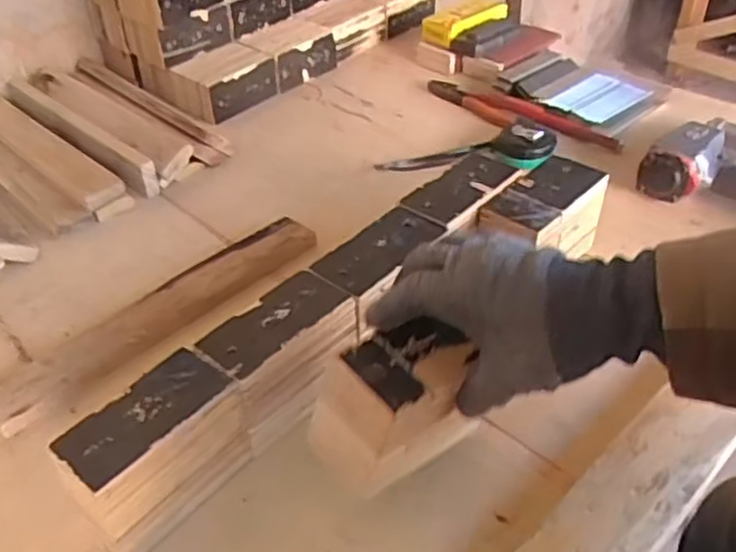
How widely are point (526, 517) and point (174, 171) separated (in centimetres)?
53.9

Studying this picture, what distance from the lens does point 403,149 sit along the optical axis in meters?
0.898

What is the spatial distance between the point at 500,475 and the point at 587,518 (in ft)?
0.228

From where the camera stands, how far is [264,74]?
972mm

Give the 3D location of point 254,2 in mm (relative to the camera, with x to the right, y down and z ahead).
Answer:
(-160, -387, 1001)

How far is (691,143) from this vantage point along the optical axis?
2.591 feet

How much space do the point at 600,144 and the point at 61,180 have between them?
0.639m

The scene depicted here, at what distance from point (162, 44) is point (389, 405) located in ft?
2.278

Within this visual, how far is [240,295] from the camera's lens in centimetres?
69.8

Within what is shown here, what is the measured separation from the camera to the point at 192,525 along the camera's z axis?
0.506 metres

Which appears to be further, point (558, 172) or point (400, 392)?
point (558, 172)

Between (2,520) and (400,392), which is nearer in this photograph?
(400,392)

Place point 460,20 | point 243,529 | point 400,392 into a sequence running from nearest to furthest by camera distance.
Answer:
point 400,392 → point 243,529 → point 460,20

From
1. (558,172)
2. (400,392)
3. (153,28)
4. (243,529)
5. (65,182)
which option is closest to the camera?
(400,392)

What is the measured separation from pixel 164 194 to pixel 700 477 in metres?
0.619

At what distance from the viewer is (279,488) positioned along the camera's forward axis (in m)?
0.519

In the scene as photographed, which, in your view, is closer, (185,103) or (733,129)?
(733,129)

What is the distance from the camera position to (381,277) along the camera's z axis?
0.580 metres

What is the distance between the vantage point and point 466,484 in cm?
52.9

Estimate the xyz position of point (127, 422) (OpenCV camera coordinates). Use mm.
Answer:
(-161, 98, 470)

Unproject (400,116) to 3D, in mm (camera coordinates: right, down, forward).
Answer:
(43, -214, 963)

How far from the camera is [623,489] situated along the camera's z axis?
0.507m

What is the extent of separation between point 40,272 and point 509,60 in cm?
67.7
